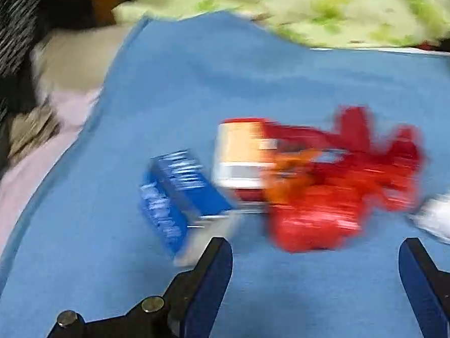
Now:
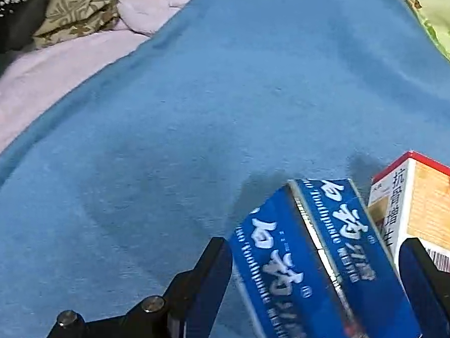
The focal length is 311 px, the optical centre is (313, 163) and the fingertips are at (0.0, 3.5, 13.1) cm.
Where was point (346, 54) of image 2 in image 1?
[220, 82]
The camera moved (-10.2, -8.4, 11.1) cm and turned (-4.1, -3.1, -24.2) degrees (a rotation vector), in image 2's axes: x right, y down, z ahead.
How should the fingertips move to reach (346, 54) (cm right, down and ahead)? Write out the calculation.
Match in image 1: (220, 82)
Lens distortion: too large to triangulate
Depth by eye ≈ 33.2 cm
Right of the camera ≈ 3.7 cm
Down from the camera ≈ -12.2 cm
From the fingertips = (right, down, depth) - fingertips = (3.7, -12.2, 33.2) - (0.0, 3.5, 13.1) = (3.7, -15.7, 20.1) cm
Between the fingers? no
